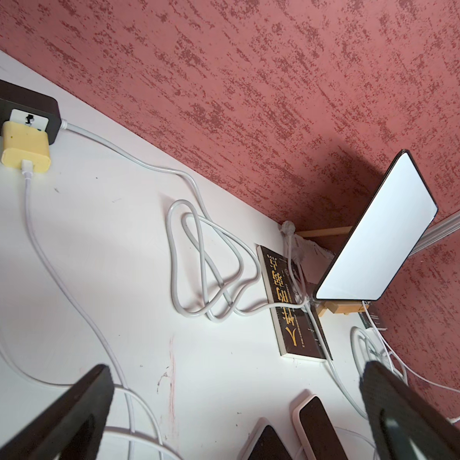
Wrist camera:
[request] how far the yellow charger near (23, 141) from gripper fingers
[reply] 33.5 cm
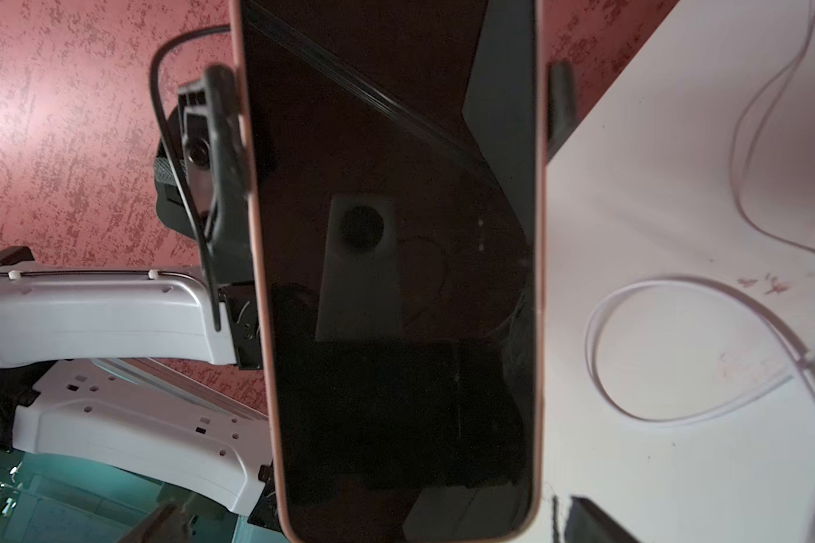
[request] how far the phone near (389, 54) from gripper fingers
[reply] 10.3 cm
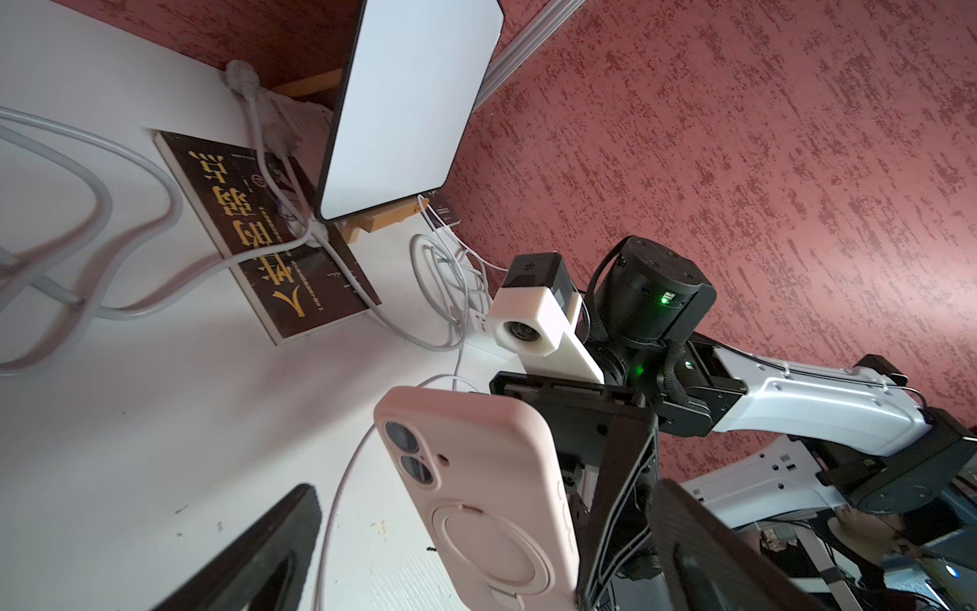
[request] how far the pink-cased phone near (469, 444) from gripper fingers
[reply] 2.7 cm
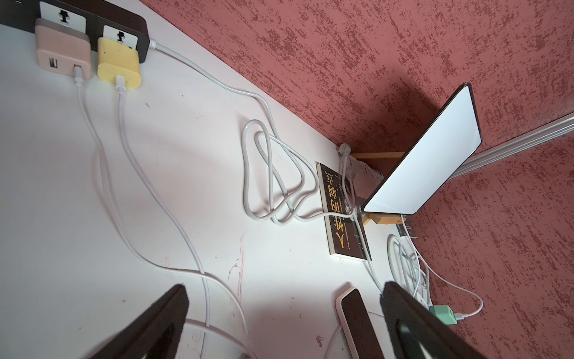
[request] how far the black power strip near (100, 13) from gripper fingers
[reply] 34.6 cm
